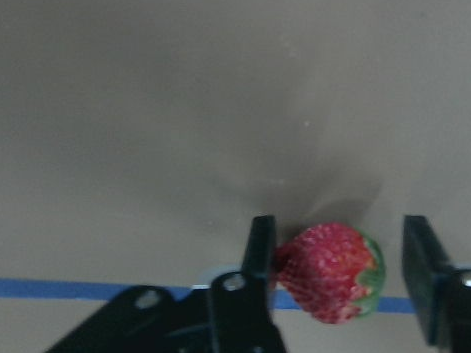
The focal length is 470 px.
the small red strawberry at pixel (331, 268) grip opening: 3.3cm
